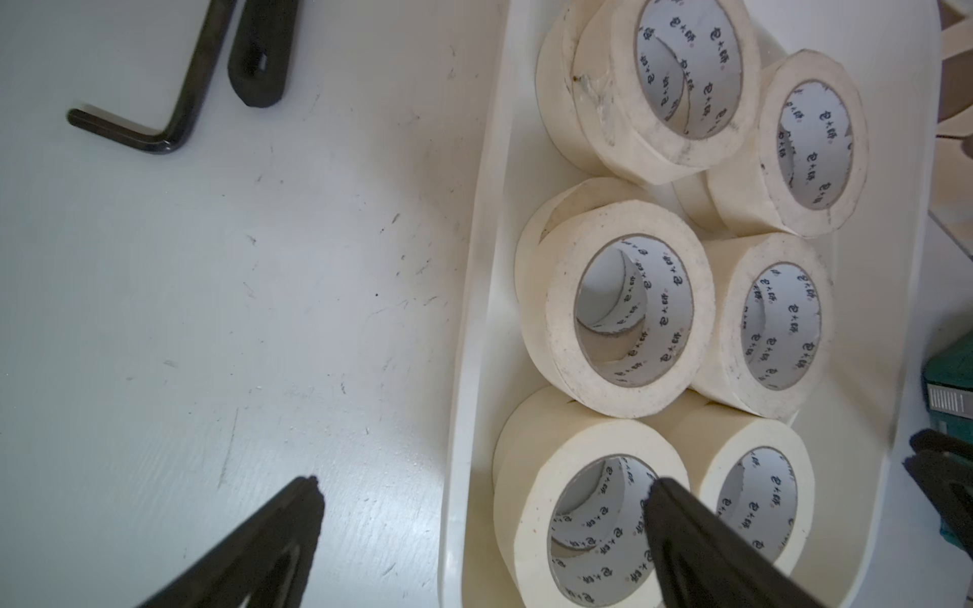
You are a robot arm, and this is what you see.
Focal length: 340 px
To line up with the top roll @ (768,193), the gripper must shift right.
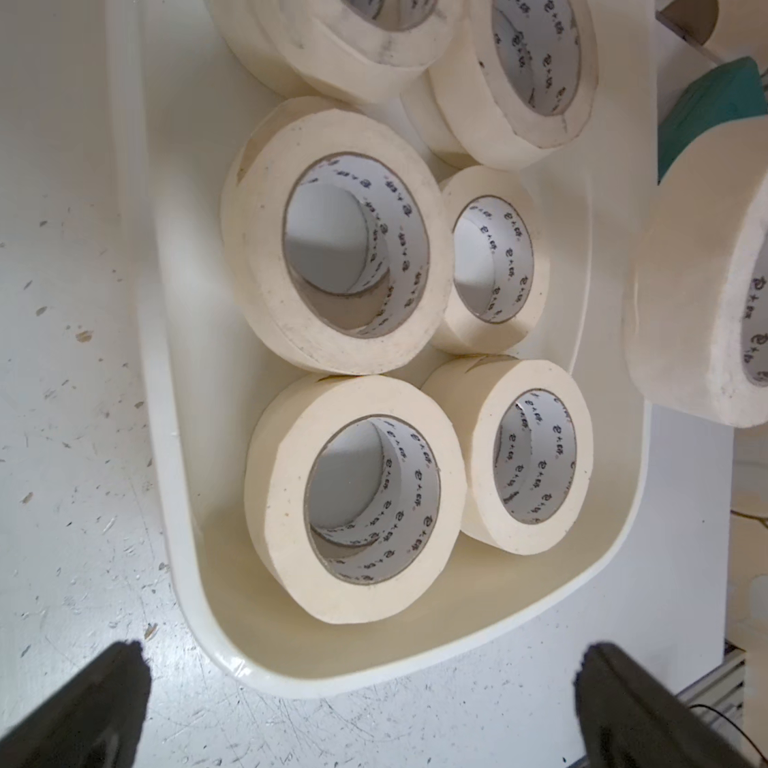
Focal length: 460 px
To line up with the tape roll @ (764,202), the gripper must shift right.
